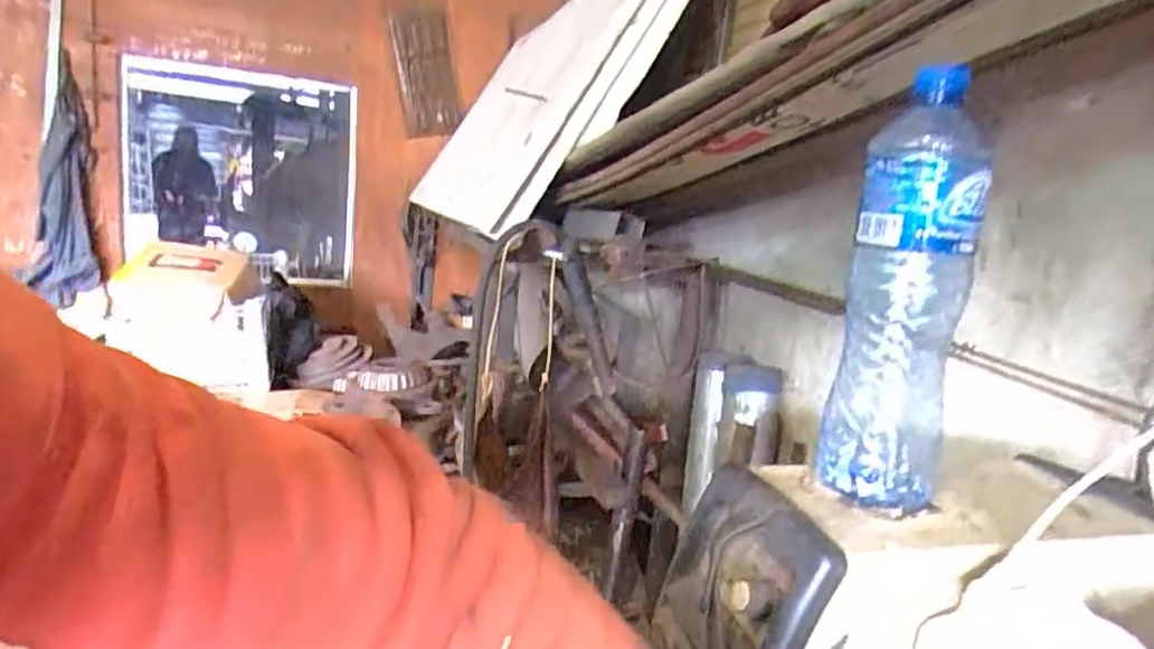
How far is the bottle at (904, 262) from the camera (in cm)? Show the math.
Edges: (944, 64), (869, 509)
True span ≈ 29.4 cm
Span in the image = √((944 − 869)² + (509 − 64)²) = 451 px
Focal length ≈ 700 px
Depth = focal length × true span ÷ span in the image = 700 × 29.4 ÷ 451 = 45.6 cm
